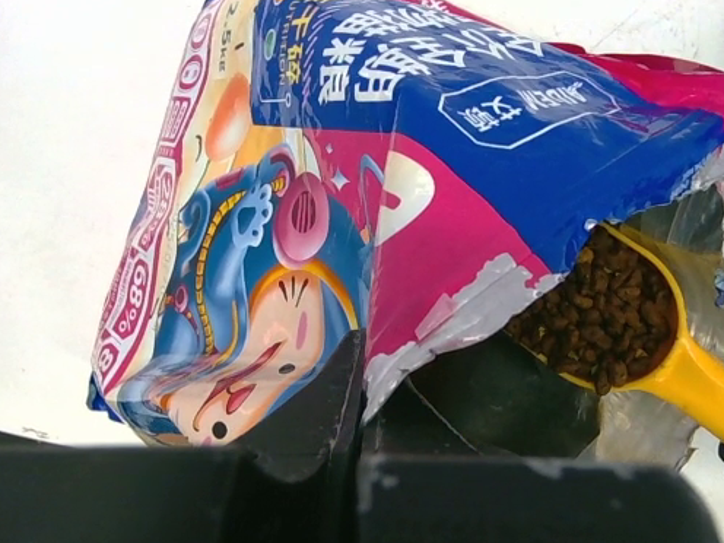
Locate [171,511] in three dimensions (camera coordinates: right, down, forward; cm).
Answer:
(-1.0, 1.3, 3.2)

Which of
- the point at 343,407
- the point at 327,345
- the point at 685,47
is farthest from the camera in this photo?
the point at 685,47

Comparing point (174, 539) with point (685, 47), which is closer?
point (174, 539)

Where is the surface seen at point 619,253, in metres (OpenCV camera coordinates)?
(0.093, -0.007, 0.201)

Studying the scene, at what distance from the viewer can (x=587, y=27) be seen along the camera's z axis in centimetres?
40.7

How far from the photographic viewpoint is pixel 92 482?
3.3cm

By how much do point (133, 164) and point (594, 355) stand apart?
354 mm

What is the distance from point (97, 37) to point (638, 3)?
394mm

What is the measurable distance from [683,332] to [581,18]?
30.0cm

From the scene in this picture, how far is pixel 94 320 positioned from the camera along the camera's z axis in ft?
1.420

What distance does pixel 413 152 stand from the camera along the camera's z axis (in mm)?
135

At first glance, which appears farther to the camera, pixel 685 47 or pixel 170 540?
pixel 685 47

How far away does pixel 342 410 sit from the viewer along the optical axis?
3.65 inches

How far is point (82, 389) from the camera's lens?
1.425 ft

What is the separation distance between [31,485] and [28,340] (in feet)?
1.525

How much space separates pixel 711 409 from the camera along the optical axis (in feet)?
0.617

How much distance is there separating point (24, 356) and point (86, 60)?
0.732 ft

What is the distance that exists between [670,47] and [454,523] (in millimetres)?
468

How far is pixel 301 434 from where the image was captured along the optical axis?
8.3cm

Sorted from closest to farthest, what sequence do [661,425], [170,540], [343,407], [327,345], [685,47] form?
[170,540]
[343,407]
[327,345]
[661,425]
[685,47]

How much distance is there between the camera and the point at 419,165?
0.438 feet

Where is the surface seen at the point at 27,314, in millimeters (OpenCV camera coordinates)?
(-248, 32, 435)

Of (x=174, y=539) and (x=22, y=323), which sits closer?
(x=174, y=539)
